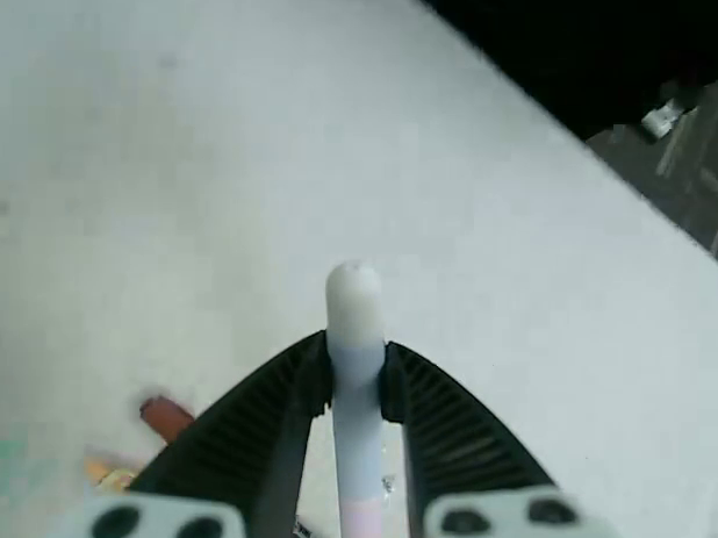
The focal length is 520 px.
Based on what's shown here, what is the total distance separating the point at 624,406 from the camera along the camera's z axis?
0.356 m

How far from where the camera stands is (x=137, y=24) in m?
0.286

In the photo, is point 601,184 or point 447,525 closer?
point 447,525

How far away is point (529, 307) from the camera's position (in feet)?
1.117

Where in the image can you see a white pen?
[353, 301]

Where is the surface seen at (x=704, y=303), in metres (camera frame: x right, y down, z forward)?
(0.272, 0.027, 0.405)

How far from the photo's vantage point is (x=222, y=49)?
0.298 metres

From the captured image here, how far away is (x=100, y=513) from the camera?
0.251ft

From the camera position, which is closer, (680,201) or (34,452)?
(34,452)

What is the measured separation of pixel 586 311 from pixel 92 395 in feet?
0.997

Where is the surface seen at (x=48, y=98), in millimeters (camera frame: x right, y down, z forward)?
(-154, -85, 266)

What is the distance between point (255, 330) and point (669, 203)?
146.8 cm

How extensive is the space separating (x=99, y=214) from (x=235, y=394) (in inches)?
7.47

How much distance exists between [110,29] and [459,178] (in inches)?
8.41

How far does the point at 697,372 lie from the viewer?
390 mm

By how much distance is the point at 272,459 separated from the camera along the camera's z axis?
9.2 centimetres

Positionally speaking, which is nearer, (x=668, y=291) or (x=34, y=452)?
(x=34, y=452)

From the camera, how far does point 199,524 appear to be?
0.075 meters
